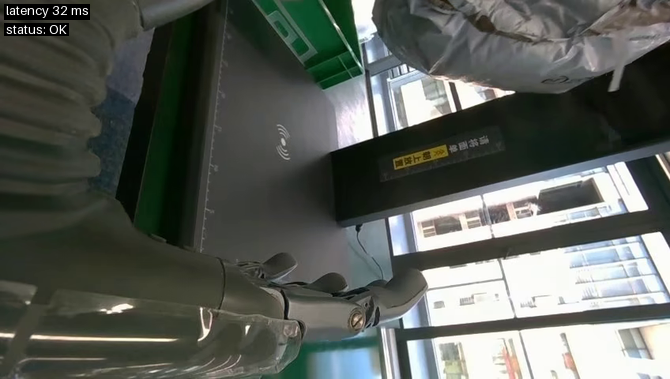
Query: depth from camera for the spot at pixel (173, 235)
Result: 30 cm.
